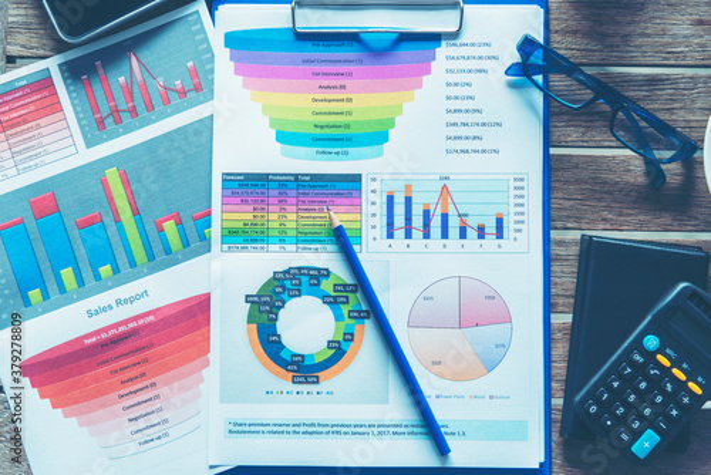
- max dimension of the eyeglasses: 5.1 inches
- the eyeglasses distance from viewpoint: 19.3 inches
